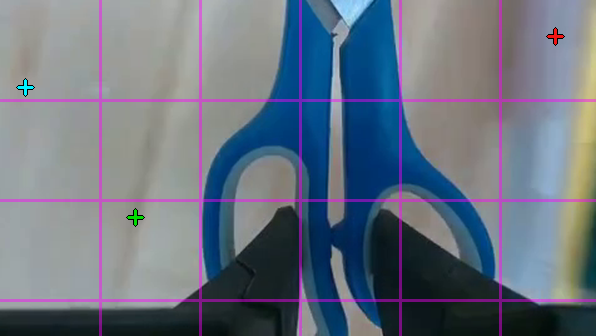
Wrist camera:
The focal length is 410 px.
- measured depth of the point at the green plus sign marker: 15 centimetres.
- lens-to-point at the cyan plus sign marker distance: 13 centimetres.
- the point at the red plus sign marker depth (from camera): 16 centimetres.
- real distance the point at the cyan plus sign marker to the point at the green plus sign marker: 6 centimetres.
